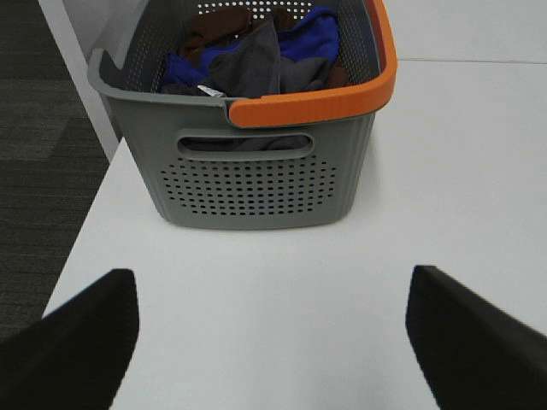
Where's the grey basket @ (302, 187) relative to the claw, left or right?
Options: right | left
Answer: right
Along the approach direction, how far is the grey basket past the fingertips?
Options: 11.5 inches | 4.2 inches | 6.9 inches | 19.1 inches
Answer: 11.5 inches
